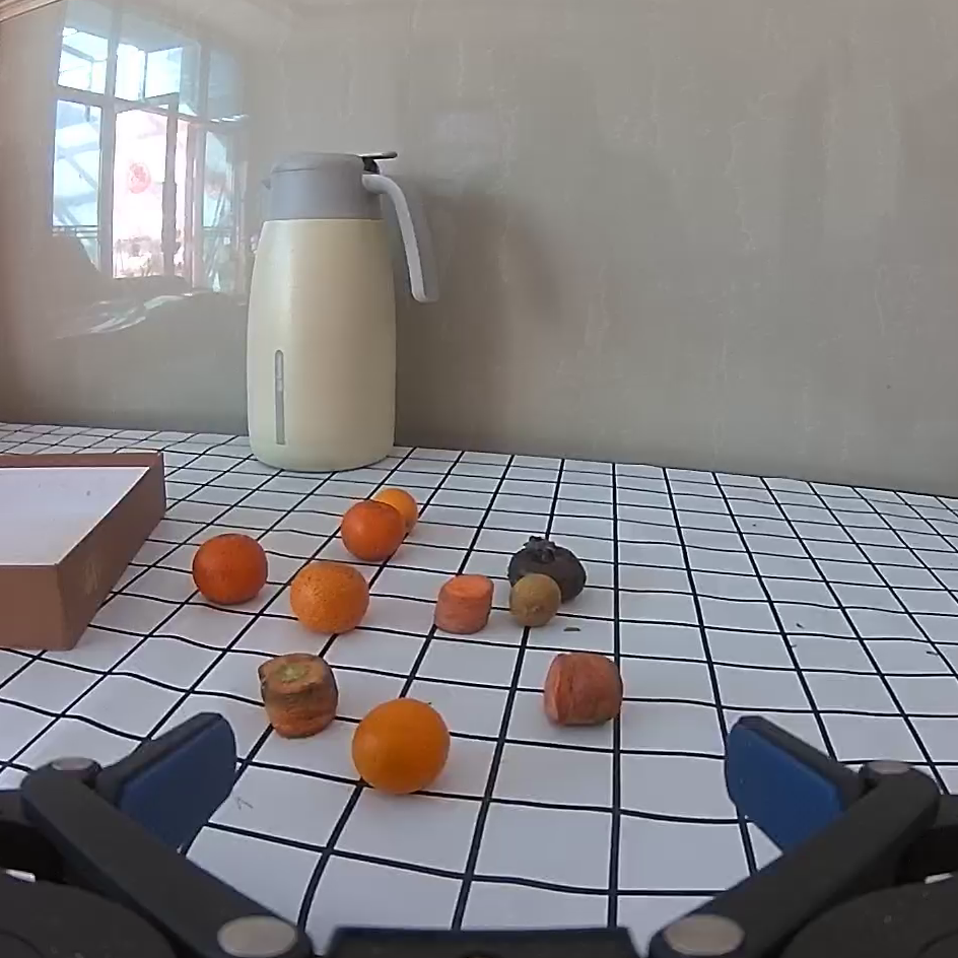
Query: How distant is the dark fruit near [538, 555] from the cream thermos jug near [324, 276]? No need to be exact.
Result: 13in.
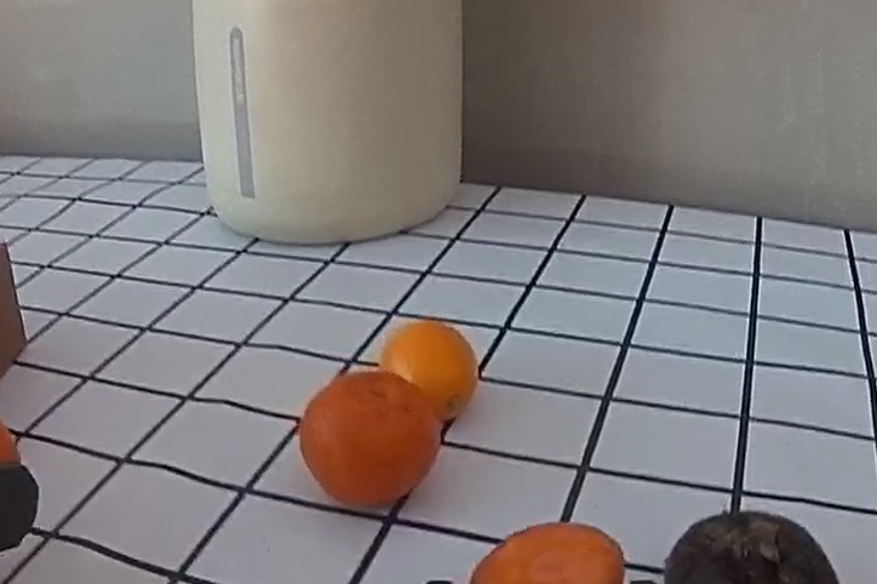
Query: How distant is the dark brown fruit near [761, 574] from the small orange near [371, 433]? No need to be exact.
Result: 4in.
